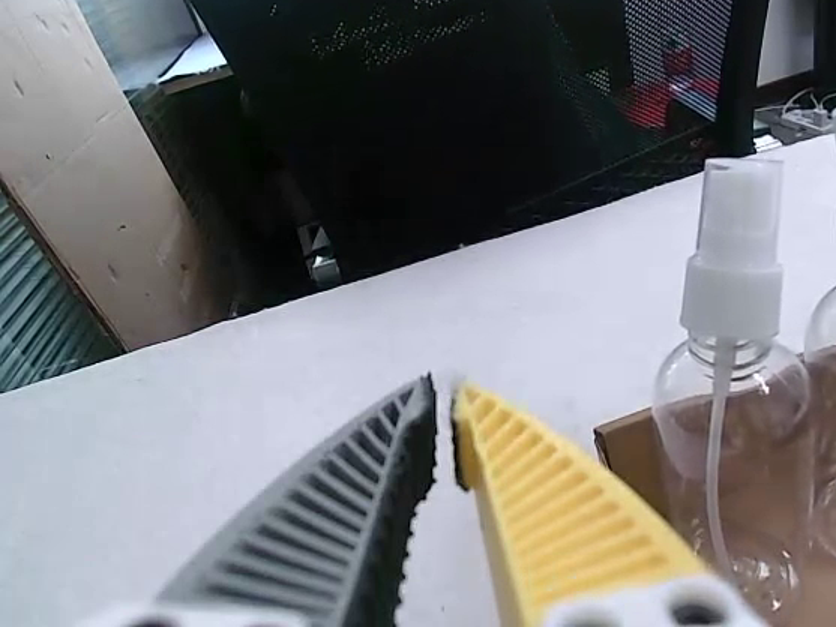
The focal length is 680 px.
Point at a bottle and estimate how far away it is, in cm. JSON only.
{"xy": [731, 393], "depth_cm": 17.8}
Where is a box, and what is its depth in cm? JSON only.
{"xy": [84, 177], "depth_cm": 112.1}
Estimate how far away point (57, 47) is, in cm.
116.5
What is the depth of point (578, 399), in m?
0.327
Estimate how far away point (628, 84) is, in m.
0.635
